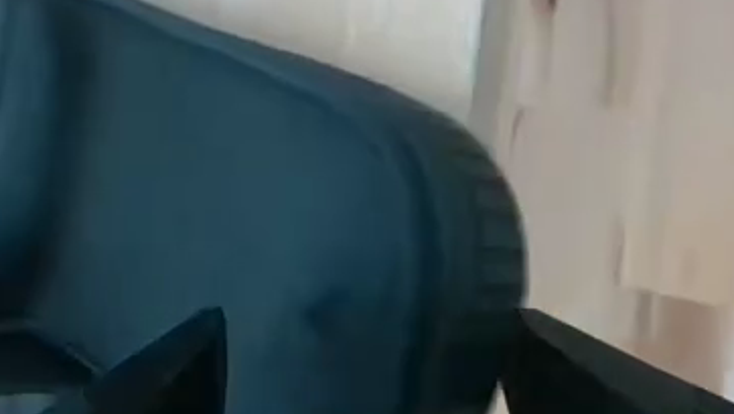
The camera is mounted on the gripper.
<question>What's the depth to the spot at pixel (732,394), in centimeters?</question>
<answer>22.3 cm.</answer>
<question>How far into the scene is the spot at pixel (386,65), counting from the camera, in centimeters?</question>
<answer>13.1 cm.</answer>
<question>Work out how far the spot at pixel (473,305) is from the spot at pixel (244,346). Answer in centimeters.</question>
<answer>4.6 cm.</answer>
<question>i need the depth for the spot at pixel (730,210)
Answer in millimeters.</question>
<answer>224 mm.</answer>
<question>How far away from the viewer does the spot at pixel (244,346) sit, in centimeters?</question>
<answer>12.0 cm.</answer>
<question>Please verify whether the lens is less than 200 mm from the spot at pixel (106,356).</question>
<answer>Yes.</answer>
